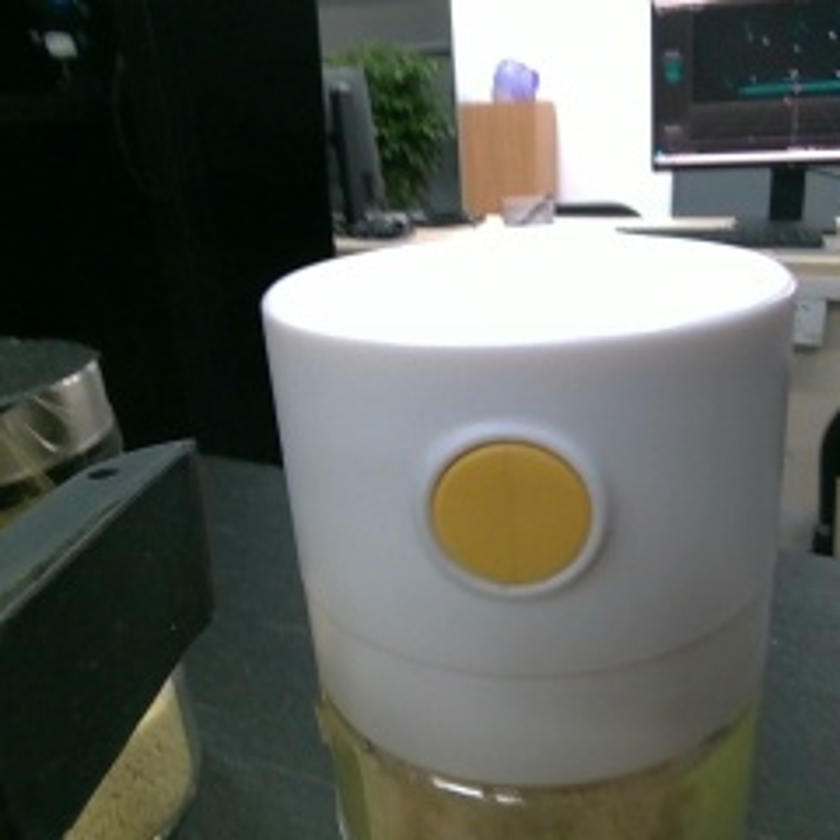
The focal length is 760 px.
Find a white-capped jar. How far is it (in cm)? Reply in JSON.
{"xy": [530, 561], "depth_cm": 6.7}
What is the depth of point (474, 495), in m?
0.066
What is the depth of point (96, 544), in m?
0.070
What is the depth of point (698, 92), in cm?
162.1
